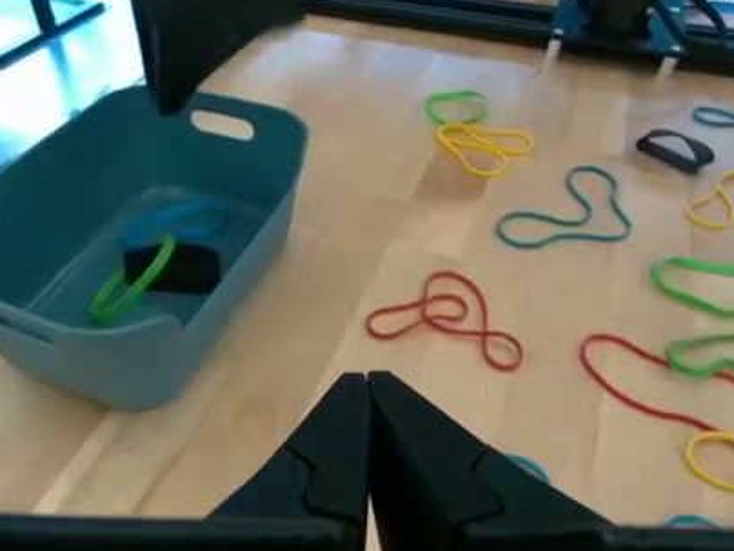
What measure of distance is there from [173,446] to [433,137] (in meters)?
0.347

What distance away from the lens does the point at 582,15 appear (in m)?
0.660

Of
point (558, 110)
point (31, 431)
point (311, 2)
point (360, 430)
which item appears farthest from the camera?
point (311, 2)

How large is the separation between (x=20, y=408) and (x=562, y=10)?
652mm

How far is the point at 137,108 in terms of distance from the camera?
38.4 centimetres

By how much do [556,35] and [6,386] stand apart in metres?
0.600

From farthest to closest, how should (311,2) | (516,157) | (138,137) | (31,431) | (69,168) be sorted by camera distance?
(311,2)
(516,157)
(138,137)
(69,168)
(31,431)

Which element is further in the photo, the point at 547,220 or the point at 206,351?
the point at 547,220

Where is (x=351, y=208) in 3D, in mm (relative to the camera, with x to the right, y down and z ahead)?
(-13, -49, 436)

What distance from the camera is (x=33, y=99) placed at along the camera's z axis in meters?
2.281

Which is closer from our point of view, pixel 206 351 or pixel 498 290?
pixel 206 351

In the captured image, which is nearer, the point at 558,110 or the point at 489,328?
the point at 489,328

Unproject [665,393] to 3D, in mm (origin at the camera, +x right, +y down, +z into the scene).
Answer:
(158, 64, 333)

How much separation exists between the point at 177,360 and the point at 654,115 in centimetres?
48.8

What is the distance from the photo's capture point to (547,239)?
1.383 ft

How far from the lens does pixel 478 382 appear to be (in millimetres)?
327

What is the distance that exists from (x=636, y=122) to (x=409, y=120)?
0.199 m

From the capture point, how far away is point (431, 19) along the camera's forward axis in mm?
677

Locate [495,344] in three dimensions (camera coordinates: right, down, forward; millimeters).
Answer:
(72, 40, 349)

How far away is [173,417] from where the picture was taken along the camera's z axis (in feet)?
0.959

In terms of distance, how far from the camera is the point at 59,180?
34.1 cm

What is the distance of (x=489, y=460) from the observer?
72 mm

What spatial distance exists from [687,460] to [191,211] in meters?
0.328
